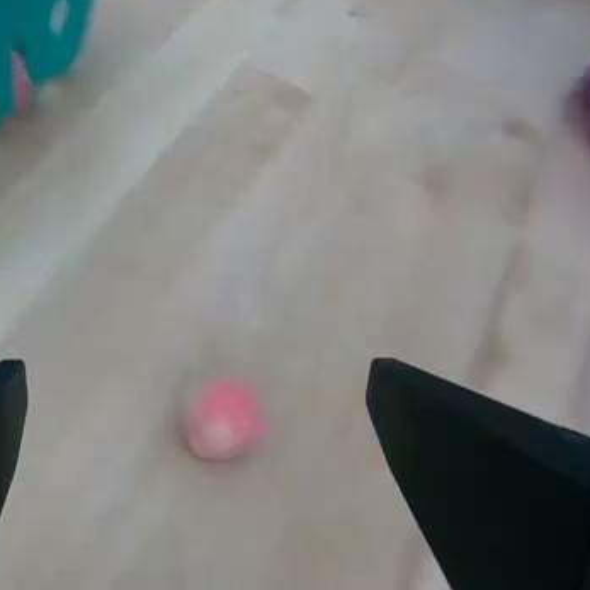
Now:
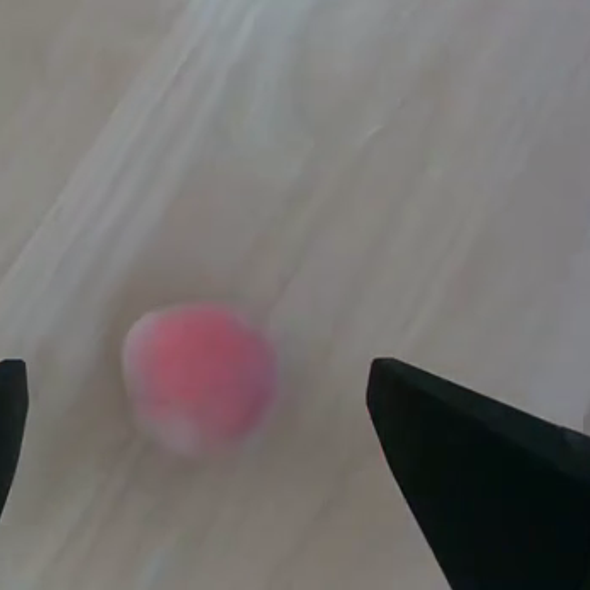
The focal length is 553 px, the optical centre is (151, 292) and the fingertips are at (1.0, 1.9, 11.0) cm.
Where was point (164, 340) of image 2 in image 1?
[210, 394]
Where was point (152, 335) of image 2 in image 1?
[204, 392]
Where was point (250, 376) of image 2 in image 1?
[253, 419]
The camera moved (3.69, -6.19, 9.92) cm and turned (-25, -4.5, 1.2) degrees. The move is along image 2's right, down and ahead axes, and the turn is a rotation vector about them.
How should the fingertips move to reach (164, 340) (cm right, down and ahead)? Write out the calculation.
Match in image 1: (210, 394)
Lens distortion: small
Without the rotation = (210, 394) rotated by (25, 4.5, -1.2) degrees = (256, 146)
Disparity in y = 146 - 340 = -194 px
Pixels from centre = 146 - 292 = -146 px
Depth = (focal length · move down - pixels from centre · move ahead) / disparity = (553 · (-6.19) - (-146) · 9.92) / (-194) = (-3423.07 - (-1448.32)) / (-194) = -1974.75 / (-194) = 10.2 cm
Right of the camera = (x - centre x) · depth / focal length = (164 - 151) · 10.2 / 553 = 0.2 cm
Down from the camera = (y - centre y) · depth / focal length = (340 - 292) · 10.2 / 553 = 0.9 cm
From the fingertips = (right, down, depth) - fingertips = (0.2, 0.9, 10.2) - (1.0, 1.9, 11.0) = (-0.8, -1.0, -0.8) cm
Between the fingers? maybe
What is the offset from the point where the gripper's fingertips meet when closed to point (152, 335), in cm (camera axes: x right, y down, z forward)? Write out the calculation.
Match in image 1: (204, 392)
Lens distortion: small
Without the rotation = (204, 392) rotated by (25, 4.5, -1.2) degrees = (250, 144)
Disparity in y = 144 - 335 = -191 px
Pixels from centre = 144 - 292 = -148 px
Depth = (focal length · move down - pixels from centre · move ahead) / disparity = (553 · (-6.19) - (-148) · 9.92) / (-191) = (-3423.07 - (-1468.16)) / (-191) = -1954.91 / (-191) = 10.2 cm
Right of the camera = (x - centre x) · depth / focal length = (152 - 151) · 10.2 / 553 = 0.0 cm
Down from the camera = (y - centre y) · depth / focal length = (335 - 292) · 10.2 / 553 = 0.8 cm
From the fingertips = (right, down, depth) - fingertips = (0.0, 0.8, 10.2) - (1.0, 1.9, 11.0) = (-1.0, -1.1, -0.8) cm
Between the fingers? maybe
